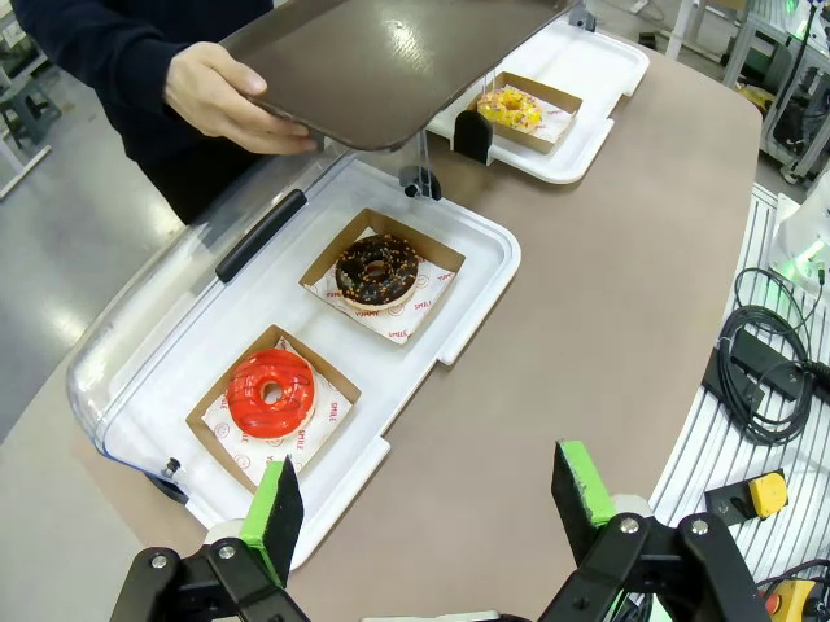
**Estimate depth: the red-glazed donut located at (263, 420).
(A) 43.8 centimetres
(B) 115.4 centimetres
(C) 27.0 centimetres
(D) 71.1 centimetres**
A

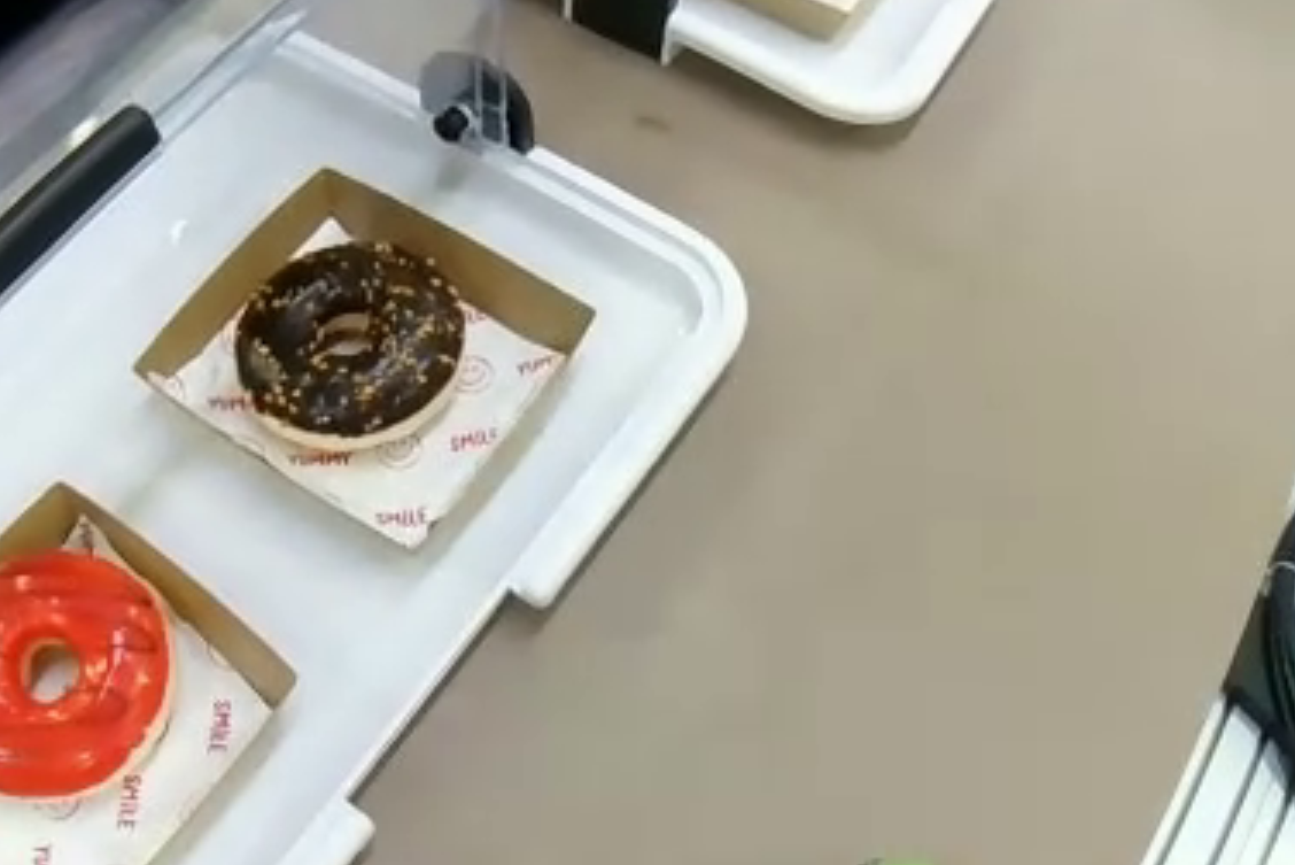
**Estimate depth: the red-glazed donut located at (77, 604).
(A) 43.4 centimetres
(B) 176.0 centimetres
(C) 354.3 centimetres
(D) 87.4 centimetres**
A

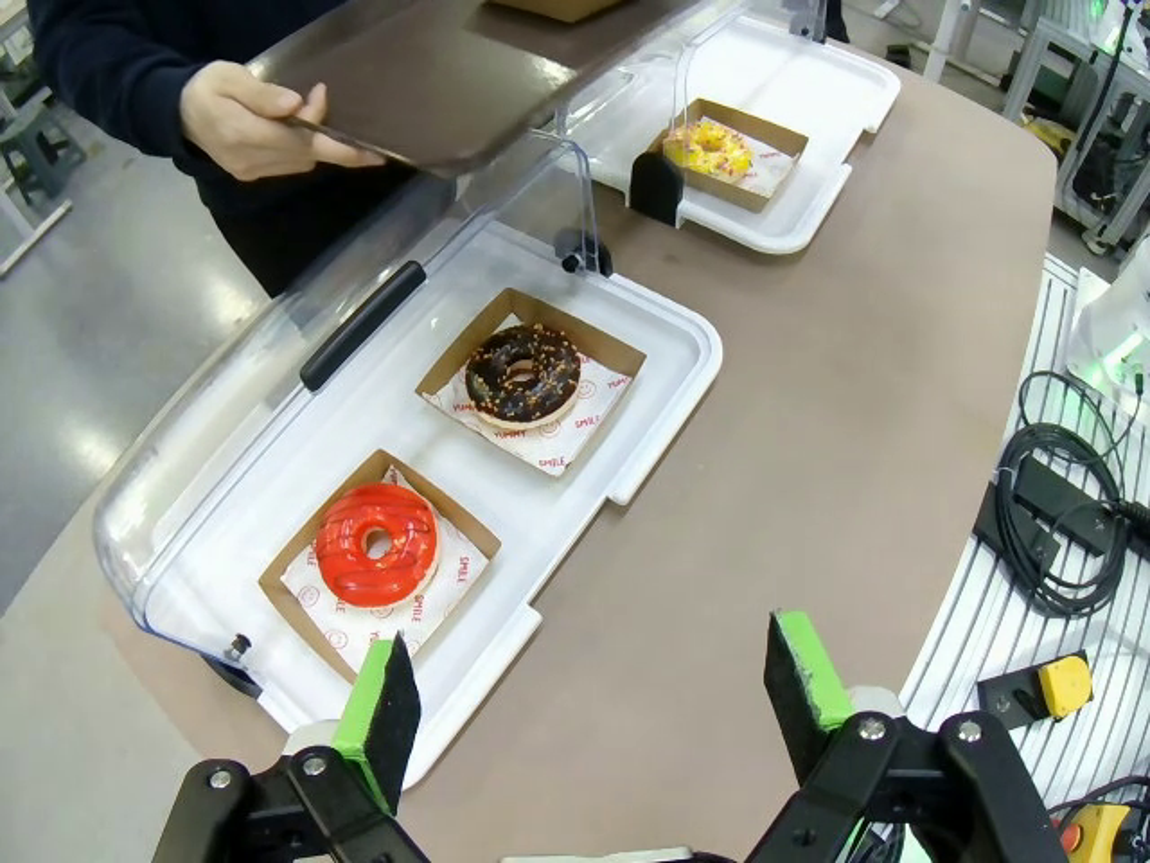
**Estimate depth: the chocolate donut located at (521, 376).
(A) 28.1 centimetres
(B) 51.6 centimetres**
B

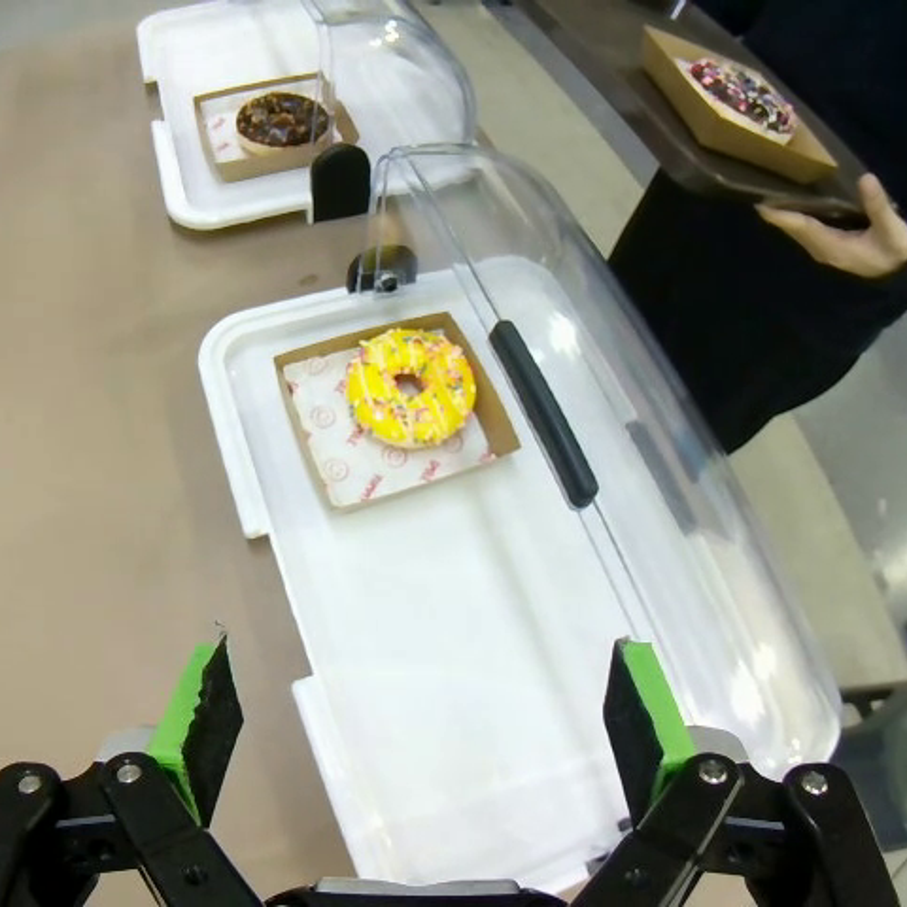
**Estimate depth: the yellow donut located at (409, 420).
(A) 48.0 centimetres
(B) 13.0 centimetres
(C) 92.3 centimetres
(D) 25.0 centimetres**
A

